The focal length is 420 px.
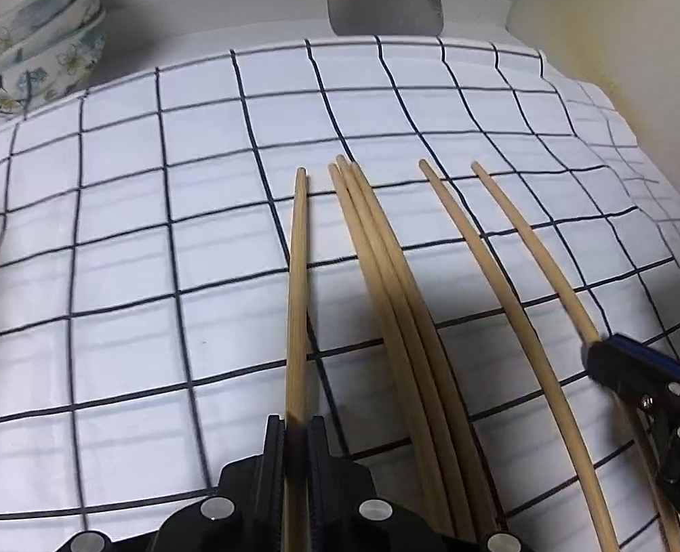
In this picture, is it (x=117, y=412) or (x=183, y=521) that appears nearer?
(x=183, y=521)

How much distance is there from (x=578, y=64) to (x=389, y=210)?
0.31 meters

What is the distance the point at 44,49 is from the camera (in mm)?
172

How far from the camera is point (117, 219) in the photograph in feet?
0.57

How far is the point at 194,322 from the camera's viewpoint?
150 mm

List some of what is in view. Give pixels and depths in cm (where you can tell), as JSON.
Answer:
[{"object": "single", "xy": [527, 332], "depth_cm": 16.5}, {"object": "white board", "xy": [634, 40]}, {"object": "checked cloth", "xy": [133, 292], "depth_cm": 15.4}]

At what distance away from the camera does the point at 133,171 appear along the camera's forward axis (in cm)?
19.1

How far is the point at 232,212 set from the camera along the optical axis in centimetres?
18.2

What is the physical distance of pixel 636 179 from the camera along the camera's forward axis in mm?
255

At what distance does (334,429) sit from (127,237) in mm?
122

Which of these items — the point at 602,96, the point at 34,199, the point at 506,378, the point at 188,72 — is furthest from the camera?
the point at 602,96

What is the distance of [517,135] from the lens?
249 millimetres

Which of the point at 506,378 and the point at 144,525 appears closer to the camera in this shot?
the point at 144,525

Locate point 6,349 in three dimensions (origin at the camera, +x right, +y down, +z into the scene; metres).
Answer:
(-0.138, 0.027, 0.130)

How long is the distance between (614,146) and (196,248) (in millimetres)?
320

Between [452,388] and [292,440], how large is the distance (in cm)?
6.2

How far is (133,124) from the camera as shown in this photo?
0.655ft

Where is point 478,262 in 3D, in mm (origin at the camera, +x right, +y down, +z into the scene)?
(63, -7, 183)
